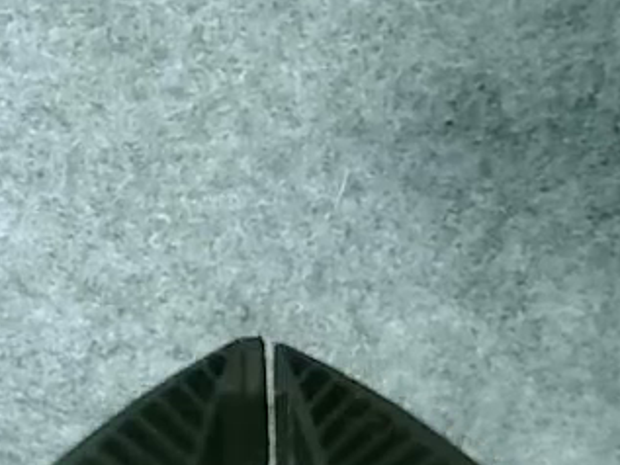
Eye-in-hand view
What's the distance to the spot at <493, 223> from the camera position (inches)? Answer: 6.5
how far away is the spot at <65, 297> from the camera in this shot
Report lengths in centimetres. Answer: 18.4
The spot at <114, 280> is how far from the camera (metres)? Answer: 0.181
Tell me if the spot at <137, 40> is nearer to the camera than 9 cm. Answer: No
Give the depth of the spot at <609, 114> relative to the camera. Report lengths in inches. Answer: 6.2
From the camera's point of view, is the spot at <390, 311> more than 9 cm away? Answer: Yes
